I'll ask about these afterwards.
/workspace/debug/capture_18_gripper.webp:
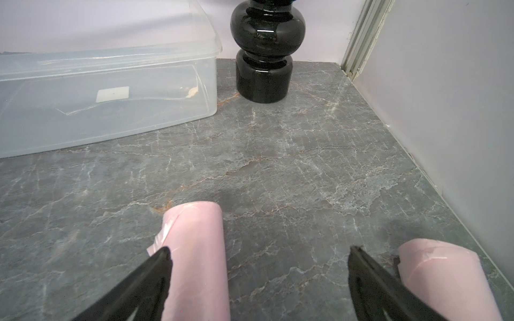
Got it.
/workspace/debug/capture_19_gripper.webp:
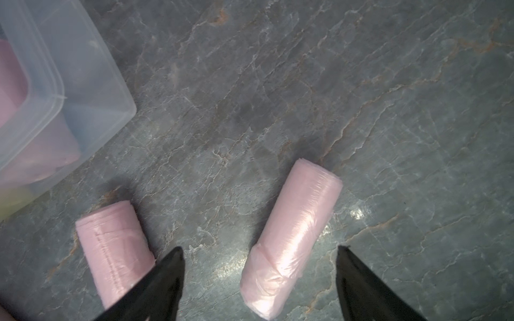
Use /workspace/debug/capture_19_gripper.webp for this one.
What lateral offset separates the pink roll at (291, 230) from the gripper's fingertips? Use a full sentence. Laterally, the pink roll at (291, 230) lies away from the gripper tips by 2.9 cm to the right.
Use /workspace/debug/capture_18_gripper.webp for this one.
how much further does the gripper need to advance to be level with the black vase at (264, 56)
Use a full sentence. Only counting the approach direction, the black vase at (264, 56) is forward of the fingertip plane by 20.8 cm.
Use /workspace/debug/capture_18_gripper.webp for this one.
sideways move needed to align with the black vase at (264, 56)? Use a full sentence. The off-center distance of the black vase at (264, 56) from the gripper centerline is 0.7 cm to the right.
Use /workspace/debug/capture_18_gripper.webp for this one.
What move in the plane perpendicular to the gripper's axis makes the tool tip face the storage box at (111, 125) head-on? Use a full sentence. The gripper is lined up with the storage box at (111, 125) once it moves 17.0 cm to the left and 2.6 cm up.
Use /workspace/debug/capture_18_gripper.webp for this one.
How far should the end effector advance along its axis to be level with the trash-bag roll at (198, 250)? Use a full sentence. Counting only the direction the gripper points, the trash-bag roll at (198, 250) is ahead of the jaw tips by 1.8 cm.
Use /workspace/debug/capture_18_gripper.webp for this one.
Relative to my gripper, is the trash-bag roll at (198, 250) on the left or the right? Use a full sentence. To center on the trash-bag roll at (198, 250), the arm must translate left.
